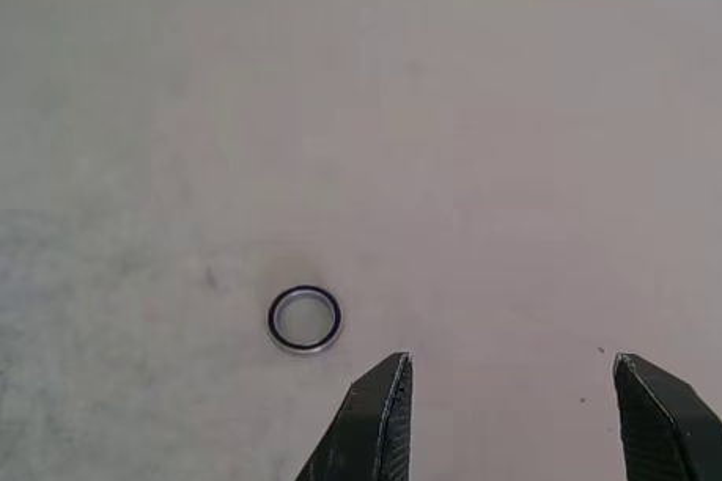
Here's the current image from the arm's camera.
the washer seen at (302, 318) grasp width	1.9 cm
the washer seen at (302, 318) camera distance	16.6 cm
